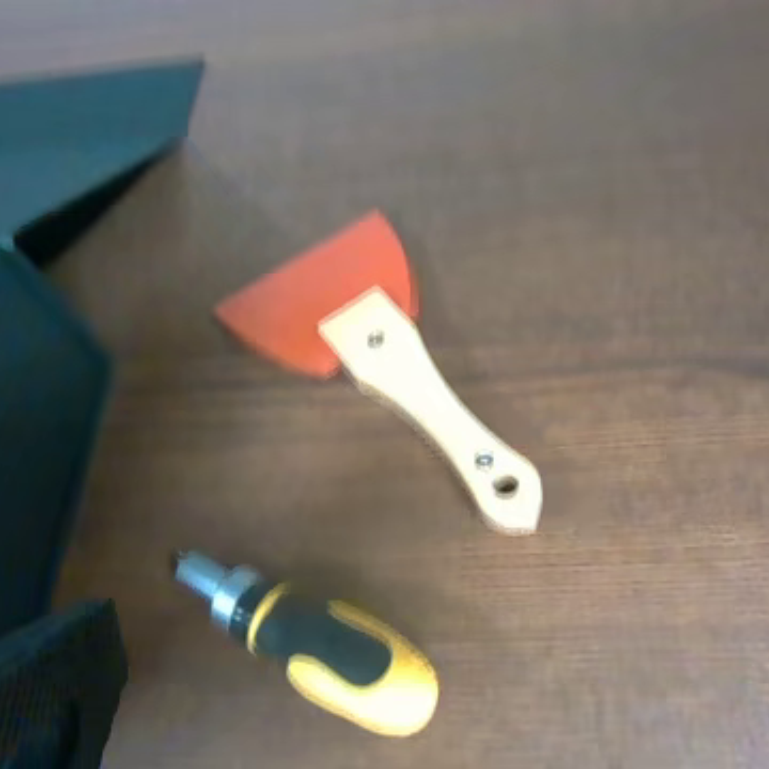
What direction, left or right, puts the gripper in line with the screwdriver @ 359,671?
Left, I think.
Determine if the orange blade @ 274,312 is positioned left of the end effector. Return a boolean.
true
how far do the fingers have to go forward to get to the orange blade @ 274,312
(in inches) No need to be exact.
The orange blade @ 274,312 is 9 in ahead.
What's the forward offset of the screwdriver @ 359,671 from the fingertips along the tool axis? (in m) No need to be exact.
Around 0.09 m forward.
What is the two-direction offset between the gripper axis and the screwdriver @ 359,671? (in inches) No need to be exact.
Move 1 in left and 4 in down.
